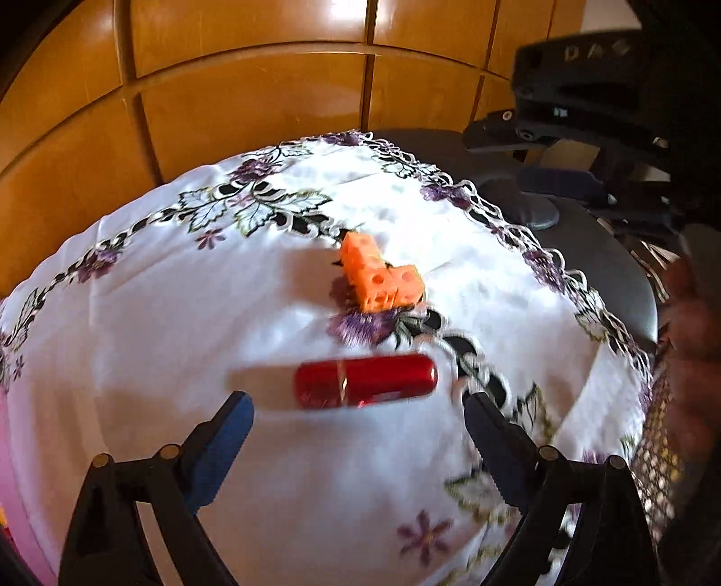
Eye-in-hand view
Question: Range to pixel (427, 183)? In centimeters, please.
Answer: 29.7 cm

Question: From where this photo was taken, how far away is pixel (270, 399)? In centimeters, please.
Answer: 14.2 cm

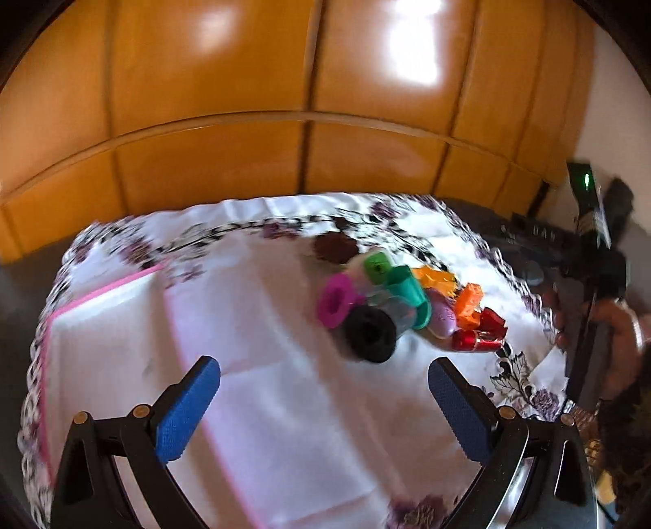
Question: Range to pixel (369, 320)? In centimeters, please.
Answer: 22.9 cm

Question: From where this photo was taken, how far away is pixel (350, 81)? In centimeters, please.
Answer: 36.7 cm

